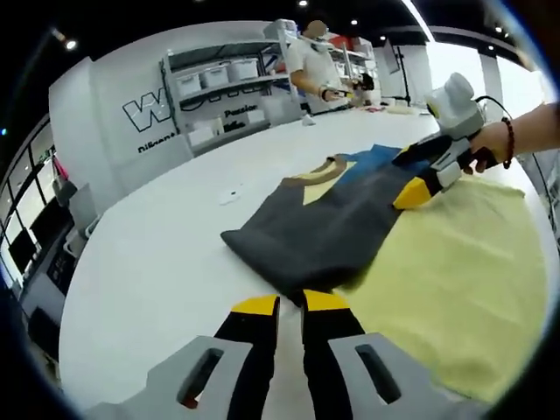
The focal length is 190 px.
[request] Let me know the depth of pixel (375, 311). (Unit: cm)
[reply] Roughly 10.7 cm.
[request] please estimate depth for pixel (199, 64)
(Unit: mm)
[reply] Pixel (199, 64) sits about 1745 mm away.
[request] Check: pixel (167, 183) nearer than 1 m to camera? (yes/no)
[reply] Yes
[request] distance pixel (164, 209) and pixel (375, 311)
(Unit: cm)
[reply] Around 41.8 cm, point to point.
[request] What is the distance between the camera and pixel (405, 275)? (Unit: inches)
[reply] Looks like 4.8 in.
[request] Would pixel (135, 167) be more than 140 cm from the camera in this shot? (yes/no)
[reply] No
